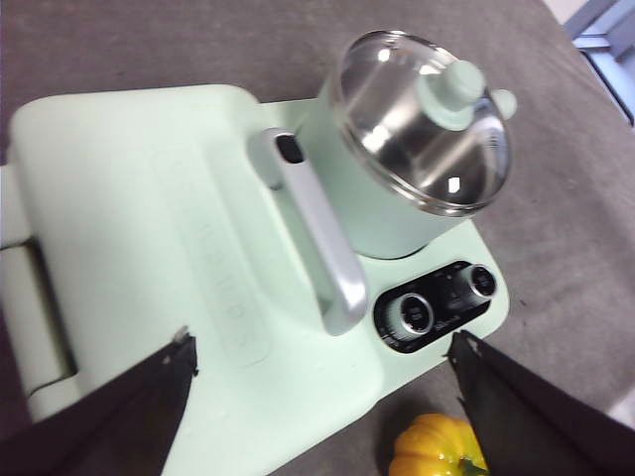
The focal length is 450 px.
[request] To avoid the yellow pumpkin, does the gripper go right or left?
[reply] Left.
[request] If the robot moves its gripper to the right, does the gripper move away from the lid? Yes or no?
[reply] No.
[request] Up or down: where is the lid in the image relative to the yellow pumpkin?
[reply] Up.
